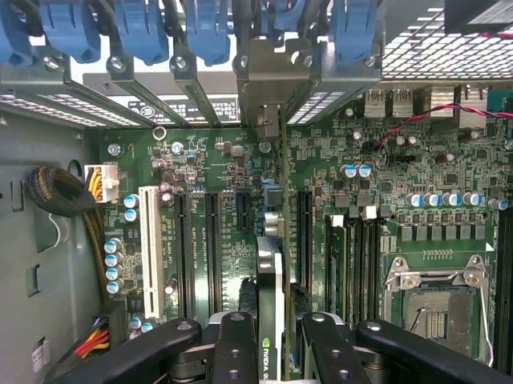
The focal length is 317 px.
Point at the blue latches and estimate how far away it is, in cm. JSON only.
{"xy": [145, 32], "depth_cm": 8.7}
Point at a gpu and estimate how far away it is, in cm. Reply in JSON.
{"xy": [272, 271], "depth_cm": 14.2}
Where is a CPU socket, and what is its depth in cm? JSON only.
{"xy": [433, 296], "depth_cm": 22.2}
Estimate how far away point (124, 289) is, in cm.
21.4
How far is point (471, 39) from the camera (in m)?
0.119
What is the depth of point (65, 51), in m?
0.091
